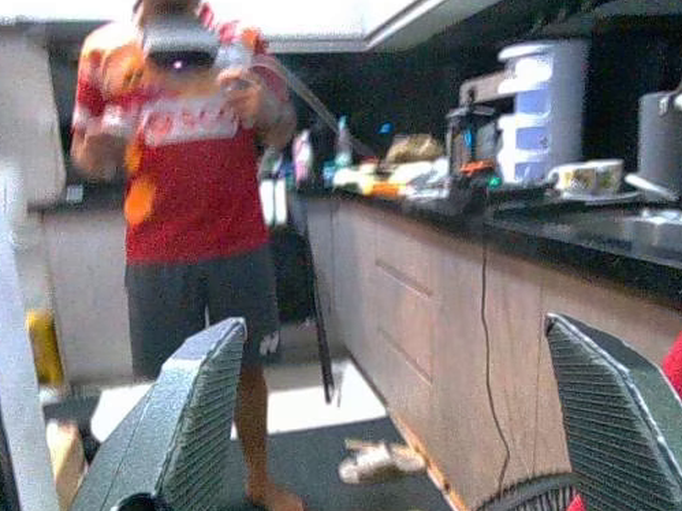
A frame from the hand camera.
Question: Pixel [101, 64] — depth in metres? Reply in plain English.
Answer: Roughly 1.113 meters from the viewpoint.

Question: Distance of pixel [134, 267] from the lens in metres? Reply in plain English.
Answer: About 1.195 meters from the camera.

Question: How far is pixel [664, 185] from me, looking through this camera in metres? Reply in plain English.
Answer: 1.118 meters or so.

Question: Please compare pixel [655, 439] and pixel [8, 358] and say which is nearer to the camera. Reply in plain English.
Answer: Pixel [655, 439], it seems.

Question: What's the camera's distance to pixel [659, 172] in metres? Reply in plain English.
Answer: About 1.129 meters from the camera.

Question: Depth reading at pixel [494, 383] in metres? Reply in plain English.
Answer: About 1.077 meters.

